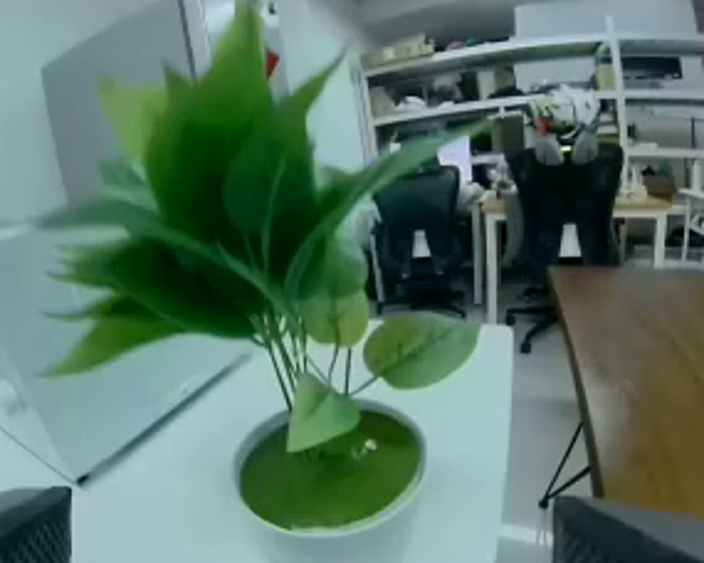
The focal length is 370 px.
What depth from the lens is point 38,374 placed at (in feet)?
0.840

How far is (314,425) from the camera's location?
0.167 metres

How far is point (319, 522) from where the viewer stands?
0.516 ft

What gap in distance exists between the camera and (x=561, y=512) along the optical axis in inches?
2.83

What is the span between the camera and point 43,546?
49mm

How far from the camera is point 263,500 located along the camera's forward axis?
172 mm

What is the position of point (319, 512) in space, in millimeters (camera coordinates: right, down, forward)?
(-14, 113, 163)

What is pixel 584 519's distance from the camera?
6.5 cm

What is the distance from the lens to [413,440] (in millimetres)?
201

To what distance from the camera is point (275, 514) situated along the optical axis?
0.536ft
